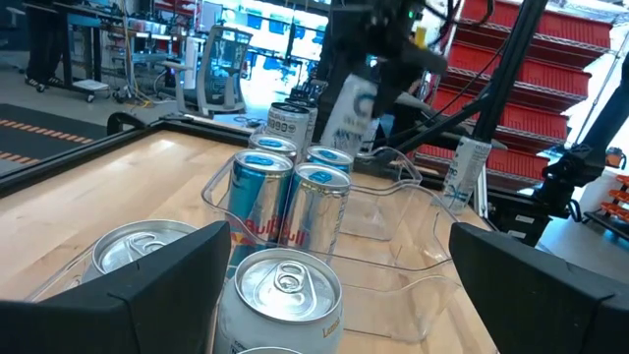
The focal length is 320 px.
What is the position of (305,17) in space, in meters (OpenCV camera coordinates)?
(-0.127, -1.725, 3.345)

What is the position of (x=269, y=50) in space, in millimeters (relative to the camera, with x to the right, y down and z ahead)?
(-519, -1422, 3474)

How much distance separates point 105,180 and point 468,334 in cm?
50.8

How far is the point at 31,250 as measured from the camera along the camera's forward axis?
0.308 m

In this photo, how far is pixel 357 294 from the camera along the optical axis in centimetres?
34.7

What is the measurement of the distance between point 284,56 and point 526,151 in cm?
255.4

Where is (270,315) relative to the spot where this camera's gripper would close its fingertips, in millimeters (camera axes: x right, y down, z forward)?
(-31, 41, 32)

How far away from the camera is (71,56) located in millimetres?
3387

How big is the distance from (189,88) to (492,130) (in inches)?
86.15

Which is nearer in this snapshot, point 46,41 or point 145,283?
point 145,283

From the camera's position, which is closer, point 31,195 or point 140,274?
point 140,274

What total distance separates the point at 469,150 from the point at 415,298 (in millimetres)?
361

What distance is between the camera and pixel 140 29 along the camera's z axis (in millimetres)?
3457

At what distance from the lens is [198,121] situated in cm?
76.0

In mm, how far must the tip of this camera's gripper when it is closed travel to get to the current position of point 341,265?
291

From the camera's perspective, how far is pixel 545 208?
677mm

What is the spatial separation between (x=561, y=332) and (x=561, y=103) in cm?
217.3

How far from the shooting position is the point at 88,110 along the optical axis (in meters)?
2.958

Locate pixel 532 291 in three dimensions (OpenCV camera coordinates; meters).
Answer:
(0.051, 0.026, 0.075)

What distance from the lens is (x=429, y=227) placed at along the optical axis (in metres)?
0.531

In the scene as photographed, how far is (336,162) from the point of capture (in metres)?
0.323

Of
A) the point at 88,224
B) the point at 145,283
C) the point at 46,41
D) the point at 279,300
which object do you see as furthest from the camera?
the point at 46,41

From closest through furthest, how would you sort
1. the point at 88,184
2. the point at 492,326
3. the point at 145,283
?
the point at 145,283
the point at 492,326
the point at 88,184

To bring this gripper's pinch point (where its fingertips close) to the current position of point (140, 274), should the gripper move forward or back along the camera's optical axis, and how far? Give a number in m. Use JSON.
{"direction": "back", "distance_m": 0.044}

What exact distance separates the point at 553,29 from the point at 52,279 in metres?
2.284

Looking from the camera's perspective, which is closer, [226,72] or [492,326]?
[492,326]

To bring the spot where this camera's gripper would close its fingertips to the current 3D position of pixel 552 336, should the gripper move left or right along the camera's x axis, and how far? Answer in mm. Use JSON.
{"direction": "right", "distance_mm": 42}
